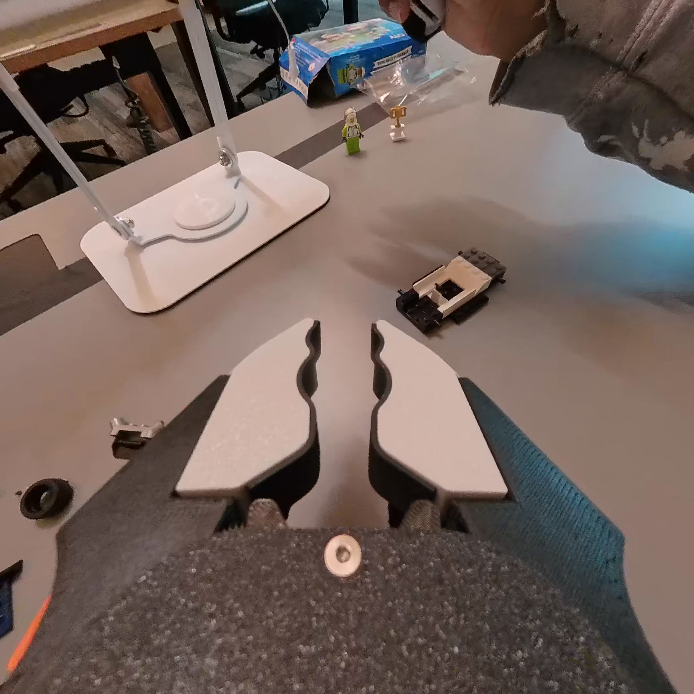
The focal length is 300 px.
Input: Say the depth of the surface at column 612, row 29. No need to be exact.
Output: Estimated at 15 centimetres.
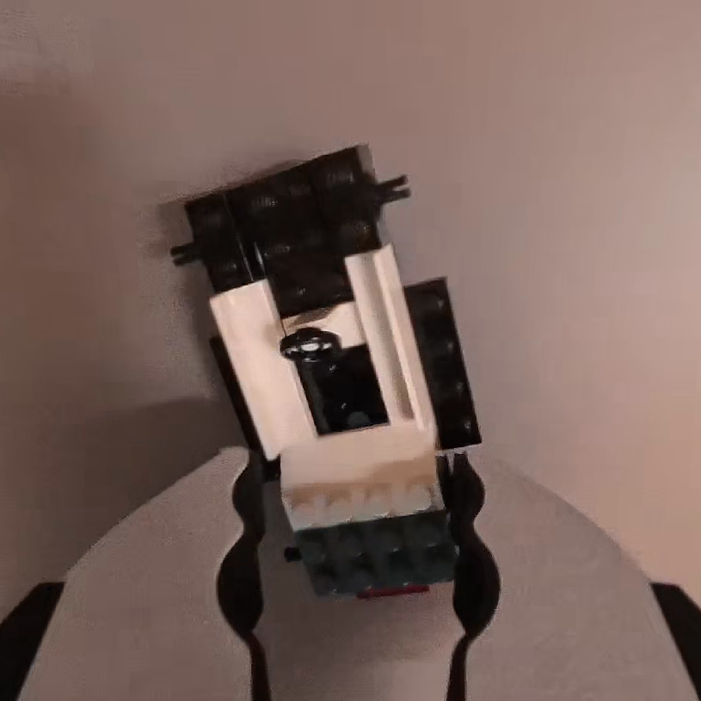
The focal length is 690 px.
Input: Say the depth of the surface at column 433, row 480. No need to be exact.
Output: Estimated at 13 centimetres.
